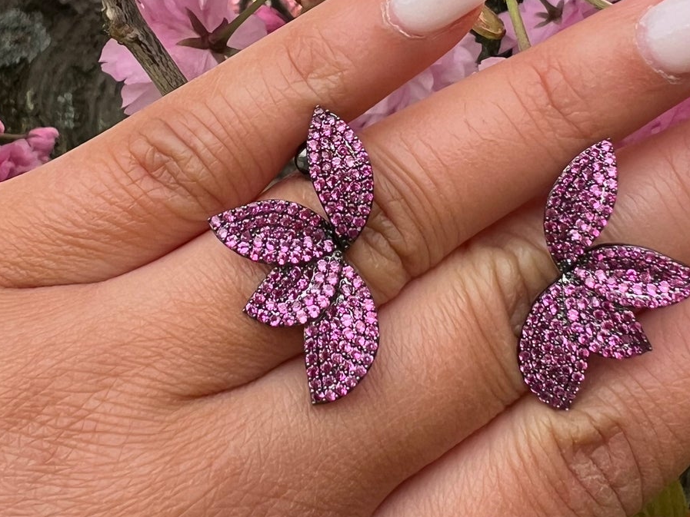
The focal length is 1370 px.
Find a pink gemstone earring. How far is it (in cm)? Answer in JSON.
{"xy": [317, 259], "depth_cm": 17.2}
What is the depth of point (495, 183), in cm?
17.8
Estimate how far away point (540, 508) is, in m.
0.179
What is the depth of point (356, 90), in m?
0.177
